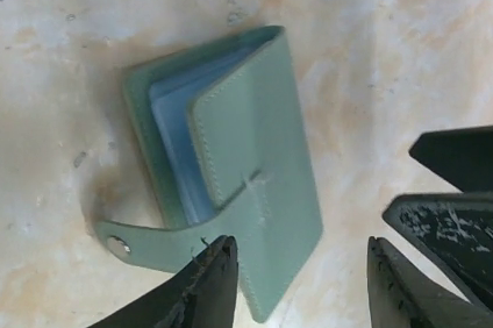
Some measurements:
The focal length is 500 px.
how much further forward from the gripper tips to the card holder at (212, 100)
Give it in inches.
2.0 inches
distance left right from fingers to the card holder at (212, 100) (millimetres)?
Left: 31 millimetres
